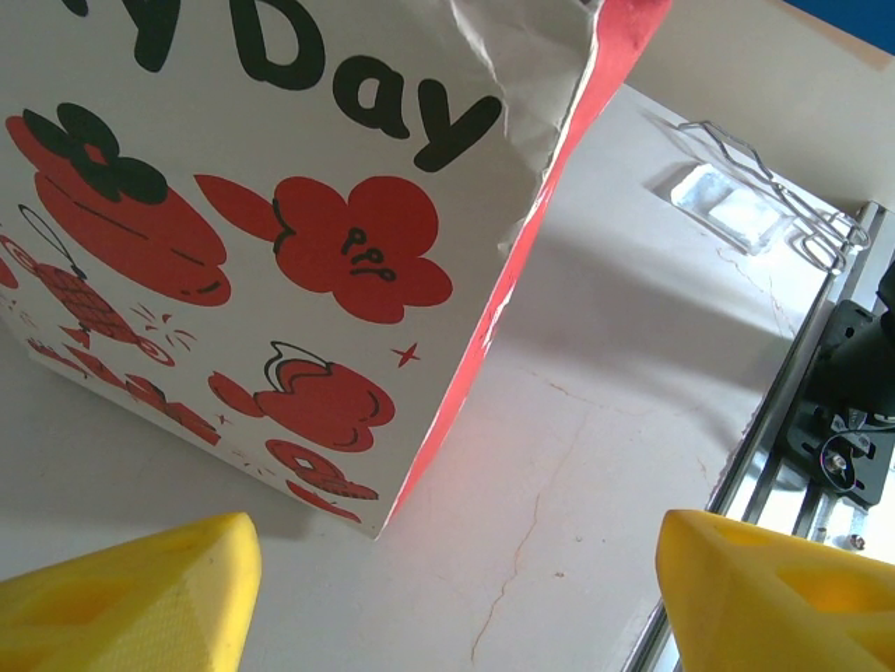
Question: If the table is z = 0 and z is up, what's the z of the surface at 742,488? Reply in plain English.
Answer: It's 0.0cm up.

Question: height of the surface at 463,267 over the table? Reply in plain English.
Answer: Its height is 21.6cm.

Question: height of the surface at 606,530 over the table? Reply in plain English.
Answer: It's 0.0cm up.

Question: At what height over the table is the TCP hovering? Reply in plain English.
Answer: The drop is 20.3cm.

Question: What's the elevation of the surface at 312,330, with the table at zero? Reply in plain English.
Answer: Its height is 16.8cm.

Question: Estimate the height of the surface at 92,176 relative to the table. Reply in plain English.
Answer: Its height is 18.8cm.

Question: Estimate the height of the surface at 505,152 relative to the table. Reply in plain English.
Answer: It's 24.3cm up.

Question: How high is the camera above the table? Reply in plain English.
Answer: It's 29.7cm up.

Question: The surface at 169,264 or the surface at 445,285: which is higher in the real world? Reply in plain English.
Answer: The surface at 445,285 is higher.

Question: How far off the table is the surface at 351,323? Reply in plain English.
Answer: It's 18.0cm up.

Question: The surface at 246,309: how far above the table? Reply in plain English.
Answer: Its height is 16.2cm.

